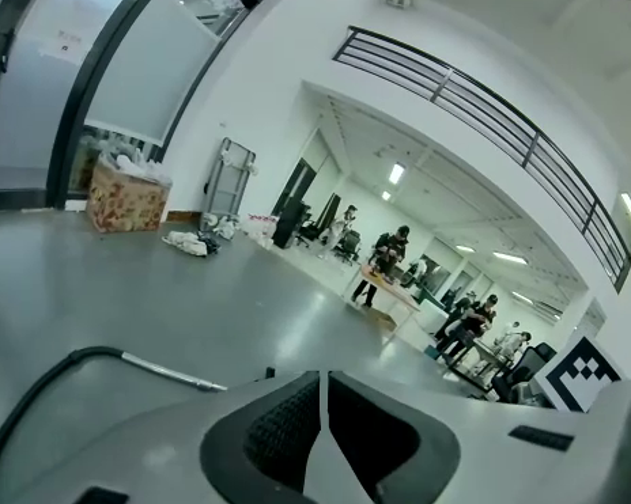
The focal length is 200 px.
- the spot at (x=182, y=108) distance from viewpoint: 165 centimeters
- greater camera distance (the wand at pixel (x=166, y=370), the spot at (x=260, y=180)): The spot at (x=260, y=180)
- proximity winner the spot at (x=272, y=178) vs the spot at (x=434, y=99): The spot at (x=434, y=99)
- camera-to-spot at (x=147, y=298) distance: 102 centimeters
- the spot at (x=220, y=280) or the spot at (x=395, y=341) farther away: The spot at (x=395, y=341)
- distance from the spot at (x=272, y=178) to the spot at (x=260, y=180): 35 centimeters
